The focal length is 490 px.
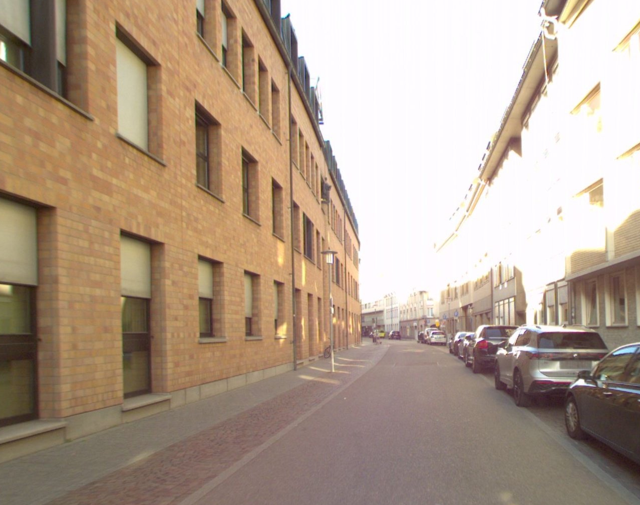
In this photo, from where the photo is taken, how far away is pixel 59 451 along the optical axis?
7134 millimetres

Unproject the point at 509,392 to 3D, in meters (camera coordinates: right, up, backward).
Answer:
(4.42, -3.20, -10.44)

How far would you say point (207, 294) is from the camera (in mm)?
13522

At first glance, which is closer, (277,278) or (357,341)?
(277,278)

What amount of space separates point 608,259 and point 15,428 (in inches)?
495

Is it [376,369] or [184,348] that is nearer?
[184,348]

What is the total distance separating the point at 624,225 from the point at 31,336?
12.3 meters

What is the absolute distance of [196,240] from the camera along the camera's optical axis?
41.1 feet

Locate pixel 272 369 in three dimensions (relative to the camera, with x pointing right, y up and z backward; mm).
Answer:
(-1578, -4129, -17308)

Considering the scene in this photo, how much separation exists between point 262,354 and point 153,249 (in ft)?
20.9

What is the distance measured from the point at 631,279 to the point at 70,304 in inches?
481

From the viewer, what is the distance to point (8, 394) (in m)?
7.54

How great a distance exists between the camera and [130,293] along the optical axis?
10280 mm

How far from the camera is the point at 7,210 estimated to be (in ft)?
25.6

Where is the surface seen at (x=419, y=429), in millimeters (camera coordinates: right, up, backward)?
(1487, -2594, -6791)

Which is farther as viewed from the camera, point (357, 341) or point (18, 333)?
point (357, 341)

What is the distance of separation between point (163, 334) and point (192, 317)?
1160mm

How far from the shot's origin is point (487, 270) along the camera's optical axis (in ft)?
116

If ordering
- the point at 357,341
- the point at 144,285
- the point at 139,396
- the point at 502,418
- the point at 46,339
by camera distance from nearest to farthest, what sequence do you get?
1. the point at 502,418
2. the point at 46,339
3. the point at 139,396
4. the point at 144,285
5. the point at 357,341

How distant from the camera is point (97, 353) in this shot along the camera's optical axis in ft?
28.5

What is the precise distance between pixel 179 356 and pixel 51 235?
400 centimetres

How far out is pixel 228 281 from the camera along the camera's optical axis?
46.4ft

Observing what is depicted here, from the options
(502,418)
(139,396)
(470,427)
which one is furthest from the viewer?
(139,396)
